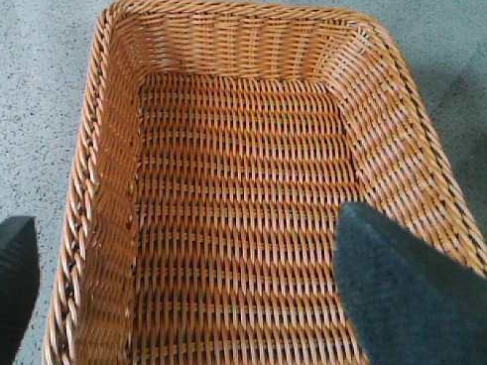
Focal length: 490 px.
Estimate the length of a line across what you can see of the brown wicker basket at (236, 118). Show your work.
Actual size ~ 24.2 cm
Edge pixels: (69, 186), (457, 186)
Size in the image = 457 - 69 = 388 px
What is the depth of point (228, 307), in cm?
30.2
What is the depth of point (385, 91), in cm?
38.3
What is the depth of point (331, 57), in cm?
43.3
